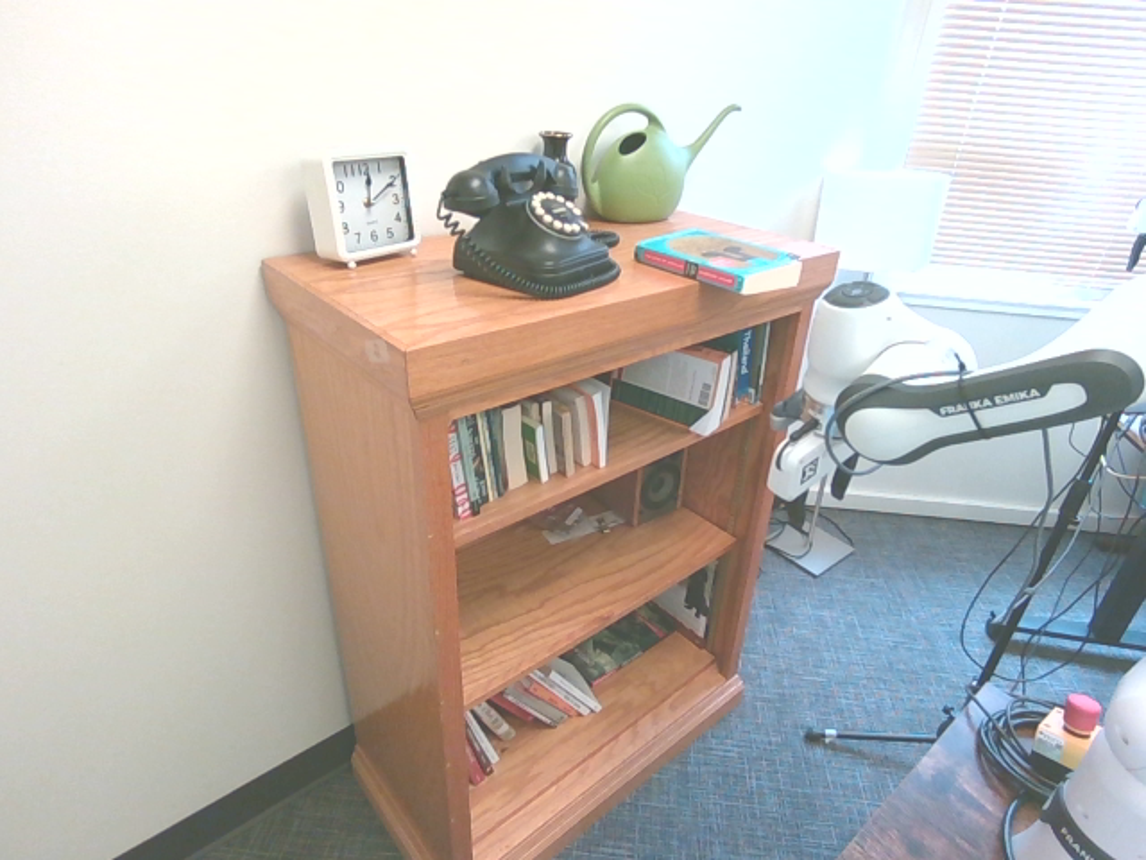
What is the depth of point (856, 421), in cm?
71.6
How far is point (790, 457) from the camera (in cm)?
85.6
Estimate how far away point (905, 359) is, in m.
0.731
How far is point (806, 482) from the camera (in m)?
0.896
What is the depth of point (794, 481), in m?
0.871
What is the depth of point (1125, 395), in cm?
57.8
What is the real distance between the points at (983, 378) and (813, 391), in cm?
22.1
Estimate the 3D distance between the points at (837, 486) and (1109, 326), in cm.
46.0
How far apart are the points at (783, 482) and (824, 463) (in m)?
0.069
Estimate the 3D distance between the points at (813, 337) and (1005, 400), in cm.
22.2
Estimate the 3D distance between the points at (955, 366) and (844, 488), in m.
0.302
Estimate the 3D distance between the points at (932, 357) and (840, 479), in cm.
30.1
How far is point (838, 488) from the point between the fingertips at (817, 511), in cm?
4.5
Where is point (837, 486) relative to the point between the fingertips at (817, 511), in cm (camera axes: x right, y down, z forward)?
2.9, -3.5, 0.4
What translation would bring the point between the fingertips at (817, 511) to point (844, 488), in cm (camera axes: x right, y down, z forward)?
3.5, -3.3, -0.6
